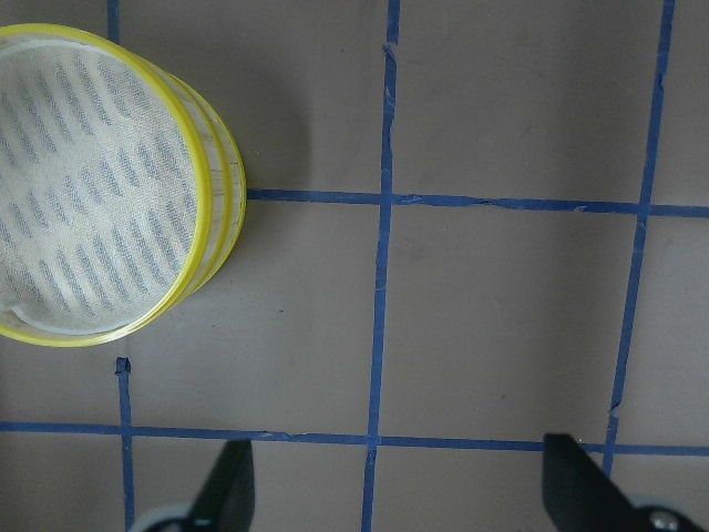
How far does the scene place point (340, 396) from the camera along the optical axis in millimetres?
503

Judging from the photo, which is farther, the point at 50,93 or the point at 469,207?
the point at 469,207

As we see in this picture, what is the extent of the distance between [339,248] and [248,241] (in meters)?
0.084

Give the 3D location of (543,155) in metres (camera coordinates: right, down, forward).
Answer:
(0.167, -0.099, 0.460)

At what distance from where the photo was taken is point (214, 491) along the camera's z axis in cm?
11.8

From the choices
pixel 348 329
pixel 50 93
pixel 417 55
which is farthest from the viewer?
pixel 348 329

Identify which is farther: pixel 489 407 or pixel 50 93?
pixel 489 407

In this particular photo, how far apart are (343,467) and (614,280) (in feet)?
1.040

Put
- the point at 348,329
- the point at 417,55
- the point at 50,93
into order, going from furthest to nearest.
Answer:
the point at 348,329
the point at 417,55
the point at 50,93

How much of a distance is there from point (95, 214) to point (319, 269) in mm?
192

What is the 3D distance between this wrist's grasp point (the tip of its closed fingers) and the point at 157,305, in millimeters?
251

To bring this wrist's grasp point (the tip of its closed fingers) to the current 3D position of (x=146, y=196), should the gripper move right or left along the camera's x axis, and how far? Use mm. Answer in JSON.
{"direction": "left", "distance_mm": 168}

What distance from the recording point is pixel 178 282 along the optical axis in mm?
354

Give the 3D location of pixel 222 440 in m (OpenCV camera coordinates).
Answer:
(-0.134, 0.173, 0.512)

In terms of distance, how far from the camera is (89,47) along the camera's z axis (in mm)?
359

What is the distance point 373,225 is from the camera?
18.64 inches

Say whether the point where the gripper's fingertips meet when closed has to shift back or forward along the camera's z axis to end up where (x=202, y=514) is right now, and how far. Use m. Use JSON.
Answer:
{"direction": "back", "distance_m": 0.049}

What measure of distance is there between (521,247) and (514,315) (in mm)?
65

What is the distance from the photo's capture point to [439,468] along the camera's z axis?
1.692 ft

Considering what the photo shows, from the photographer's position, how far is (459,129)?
45.7cm

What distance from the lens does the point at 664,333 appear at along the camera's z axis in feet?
1.605

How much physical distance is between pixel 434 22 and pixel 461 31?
2.4cm

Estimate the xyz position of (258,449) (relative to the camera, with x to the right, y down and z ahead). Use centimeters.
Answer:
(-9.8, 18.3, 51.4)

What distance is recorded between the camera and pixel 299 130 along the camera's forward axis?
45.9 cm

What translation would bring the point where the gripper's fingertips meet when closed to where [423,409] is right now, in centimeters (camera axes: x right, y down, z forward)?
(5.4, 8.3, 34.5)

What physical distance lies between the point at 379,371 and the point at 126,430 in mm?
258
